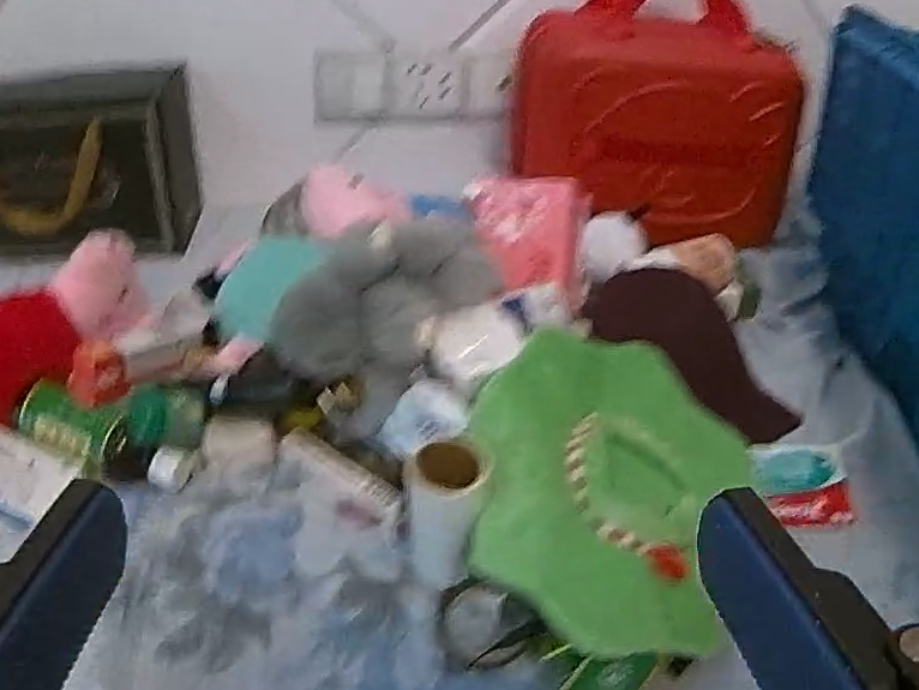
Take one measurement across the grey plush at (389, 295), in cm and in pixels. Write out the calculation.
Actual size ≈ 13.8 cm
Edges: (314, 379), (458, 220)
Size in pixels = √((458 − 314)² + (379 − 220)²) = 215 px
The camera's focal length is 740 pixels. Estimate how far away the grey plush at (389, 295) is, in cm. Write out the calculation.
Depth = focal length × actual size / size in pixels = 740 × 13.8 / 215 = 47.5 cm
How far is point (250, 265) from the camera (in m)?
0.519
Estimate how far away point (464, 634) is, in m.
0.375
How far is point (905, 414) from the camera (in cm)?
46.8
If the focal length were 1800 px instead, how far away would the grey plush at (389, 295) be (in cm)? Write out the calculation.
Depth = focal length × actual size / size in pixels = 1800 × 13.8 / 215 = 115.5 cm
